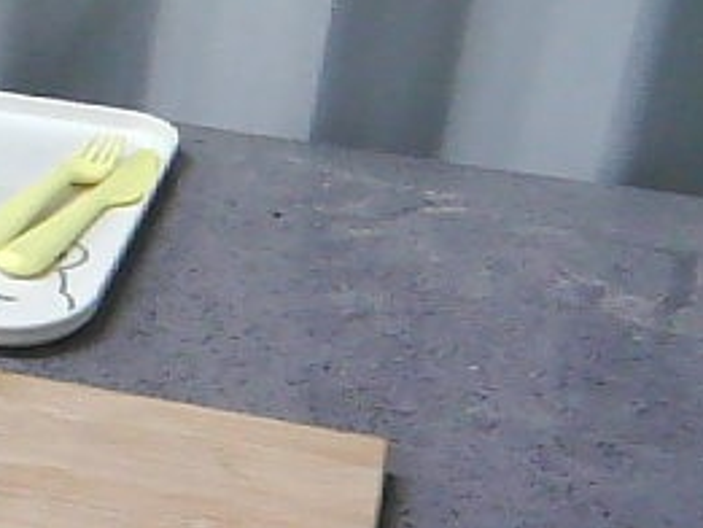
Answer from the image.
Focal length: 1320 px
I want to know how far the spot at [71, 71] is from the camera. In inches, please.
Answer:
About 32.0 in from the camera.
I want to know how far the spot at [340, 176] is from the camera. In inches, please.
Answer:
About 28.9 in from the camera.
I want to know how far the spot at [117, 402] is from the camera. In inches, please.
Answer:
About 17.8 in from the camera.
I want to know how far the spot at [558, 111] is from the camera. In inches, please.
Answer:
About 30.7 in from the camera.
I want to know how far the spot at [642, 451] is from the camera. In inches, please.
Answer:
About 19.9 in from the camera.
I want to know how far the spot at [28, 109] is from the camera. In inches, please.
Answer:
About 28.9 in from the camera.
